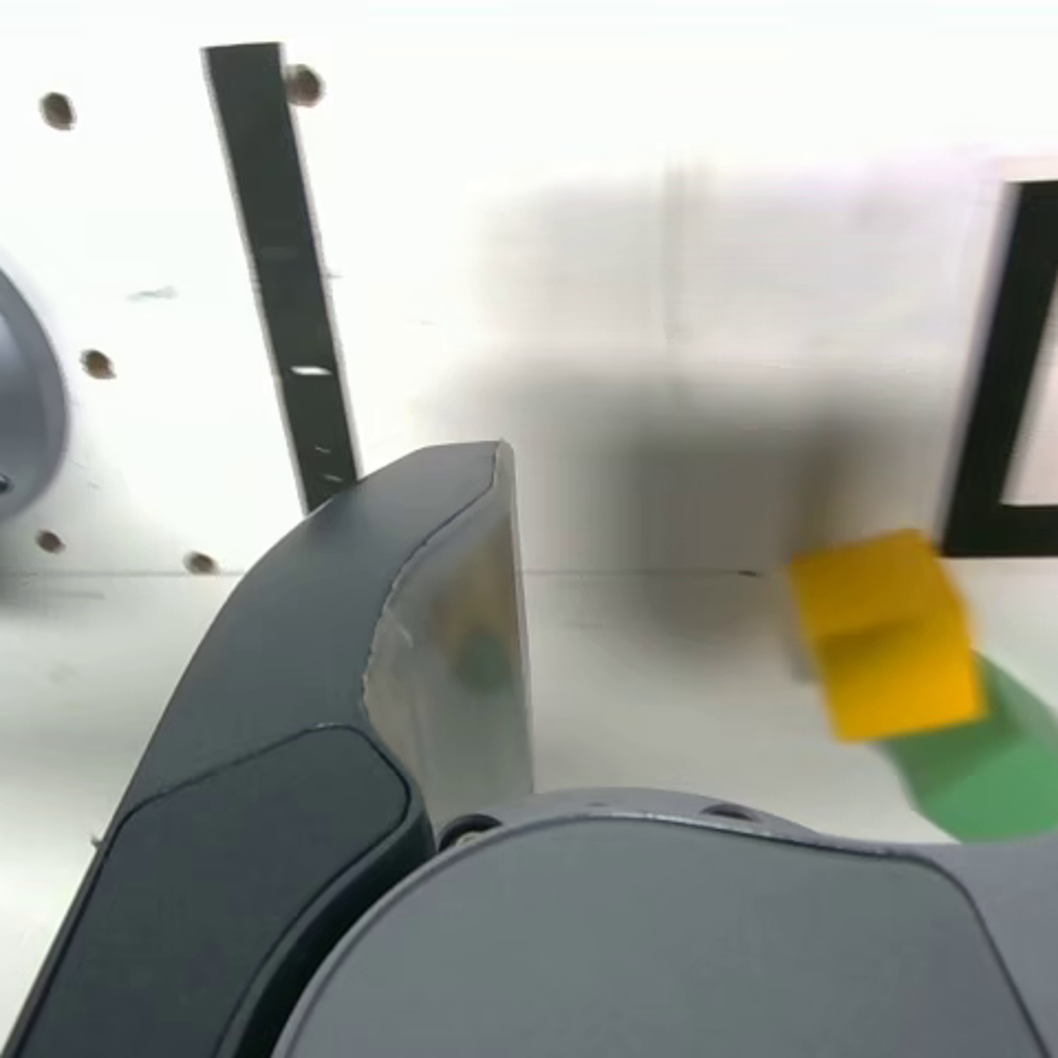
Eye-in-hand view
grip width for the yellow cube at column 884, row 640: 4 cm.
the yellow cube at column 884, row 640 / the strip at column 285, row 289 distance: 19 cm.
